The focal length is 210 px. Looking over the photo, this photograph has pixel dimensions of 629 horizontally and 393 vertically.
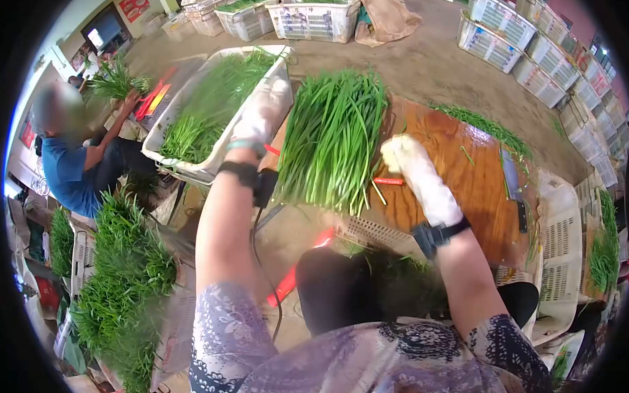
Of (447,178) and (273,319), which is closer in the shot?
(447,178)

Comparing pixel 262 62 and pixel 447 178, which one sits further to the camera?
pixel 262 62

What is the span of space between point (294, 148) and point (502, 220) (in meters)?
0.593

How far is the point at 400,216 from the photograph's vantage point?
0.435 meters

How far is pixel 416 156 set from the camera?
0.307m

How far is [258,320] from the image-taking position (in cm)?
20.4

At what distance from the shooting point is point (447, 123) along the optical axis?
19.82 inches

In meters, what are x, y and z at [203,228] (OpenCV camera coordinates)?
(-0.155, 0.045, 0.258)

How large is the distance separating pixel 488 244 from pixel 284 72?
969 mm

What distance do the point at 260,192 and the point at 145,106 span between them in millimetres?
955

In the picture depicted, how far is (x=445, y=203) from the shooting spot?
0.897 ft

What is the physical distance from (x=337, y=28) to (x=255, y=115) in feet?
4.389

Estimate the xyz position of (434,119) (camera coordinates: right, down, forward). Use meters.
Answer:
(0.352, -0.227, 0.513)

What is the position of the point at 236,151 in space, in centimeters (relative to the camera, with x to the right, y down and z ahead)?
(-12.3, -7.0, 30.6)

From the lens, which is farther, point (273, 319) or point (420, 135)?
point (273, 319)

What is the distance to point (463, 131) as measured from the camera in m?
0.491

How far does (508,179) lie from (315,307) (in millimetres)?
668

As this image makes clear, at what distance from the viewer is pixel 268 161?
527mm

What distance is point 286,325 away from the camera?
72.1 cm

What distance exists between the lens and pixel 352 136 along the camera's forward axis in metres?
0.430

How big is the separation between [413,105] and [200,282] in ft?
2.194
